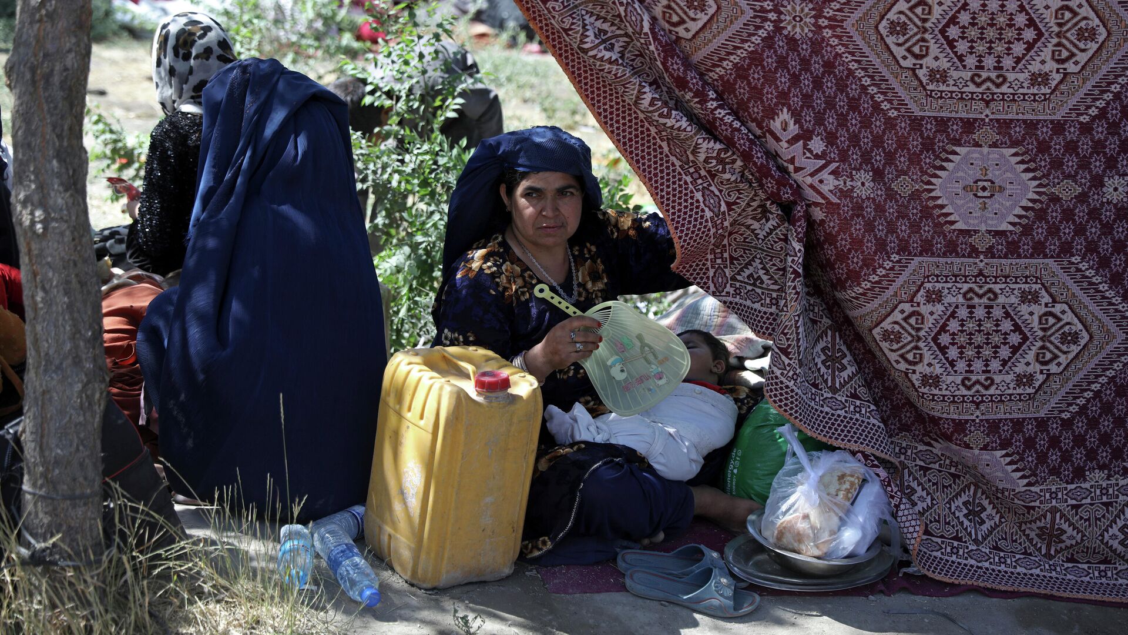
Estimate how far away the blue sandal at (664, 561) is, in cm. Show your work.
Opposite edges: (617, 566), (722, 557)
True span ≈ 31.8 cm
Span in pixels = √((722 − 617)² + (566 − 557)²) = 105 px
Focal length ≈ 1050 px
Depth = focal length × true span ÷ span in pixels = 1050 × 31.8 ÷ 105 = 318.0 cm
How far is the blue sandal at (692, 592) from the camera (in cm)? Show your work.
Opposite edges: (625, 577), (760, 599)
True span ≈ 38.9 cm
Span in pixels = √((760 − 625)² + (599 − 577)²) = 137 px
Depth = focal length × true span ÷ span in pixels = 1050 × 38.9 ÷ 137 = 298.1 cm
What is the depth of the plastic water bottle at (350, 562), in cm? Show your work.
Opposite edges: (351, 506), (371, 607)
True span ≈ 28.4 cm
Span in pixels = √((371 − 351)² + (607 − 506)²) = 103 px
Depth = focal length × true span ÷ span in pixels = 1050 × 28.4 ÷ 103 = 289.5 cm
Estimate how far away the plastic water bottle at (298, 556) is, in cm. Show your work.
Opposite edges: (301, 524), (294, 587)
True span ≈ 16.6 cm
Span in pixels = √((301 − 294)² + (587 − 524)²) = 63 px
Depth = focal length × true span ÷ span in pixels = 1050 × 16.6 ÷ 63 = 276.7 cm
